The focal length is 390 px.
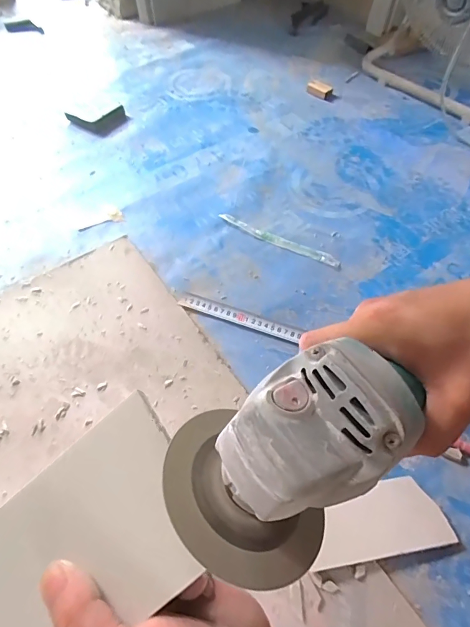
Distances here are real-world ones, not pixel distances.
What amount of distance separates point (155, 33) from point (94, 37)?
0.576 ft

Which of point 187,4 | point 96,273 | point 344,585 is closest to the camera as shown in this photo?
point 344,585

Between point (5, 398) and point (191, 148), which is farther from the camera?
point (191, 148)

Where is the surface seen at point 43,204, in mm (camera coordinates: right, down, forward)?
(-361, -205, 735)

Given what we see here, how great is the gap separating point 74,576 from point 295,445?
0.14 m

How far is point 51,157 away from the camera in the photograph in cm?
81.1

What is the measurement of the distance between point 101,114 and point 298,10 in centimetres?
71.5

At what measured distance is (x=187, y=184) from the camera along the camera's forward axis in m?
0.76

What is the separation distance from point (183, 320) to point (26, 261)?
30.0 cm

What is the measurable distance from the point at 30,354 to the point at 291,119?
0.72 metres

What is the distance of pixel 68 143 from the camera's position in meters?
0.84

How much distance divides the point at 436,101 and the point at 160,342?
0.85m

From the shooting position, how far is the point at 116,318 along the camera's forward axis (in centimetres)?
58.1

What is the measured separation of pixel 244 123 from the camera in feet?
2.84

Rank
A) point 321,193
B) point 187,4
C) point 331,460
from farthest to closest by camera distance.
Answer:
1. point 187,4
2. point 321,193
3. point 331,460

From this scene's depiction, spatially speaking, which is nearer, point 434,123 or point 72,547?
point 72,547

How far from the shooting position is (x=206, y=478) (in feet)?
0.69

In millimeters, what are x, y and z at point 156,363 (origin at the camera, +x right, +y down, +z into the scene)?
(-109, 69, 541)

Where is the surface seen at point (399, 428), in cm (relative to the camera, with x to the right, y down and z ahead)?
(7.6, 5.3, 18.0)

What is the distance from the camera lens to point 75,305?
0.59m

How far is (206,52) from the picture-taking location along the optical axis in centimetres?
103.0

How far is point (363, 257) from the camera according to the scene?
0.65 meters

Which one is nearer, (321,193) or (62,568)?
(62,568)
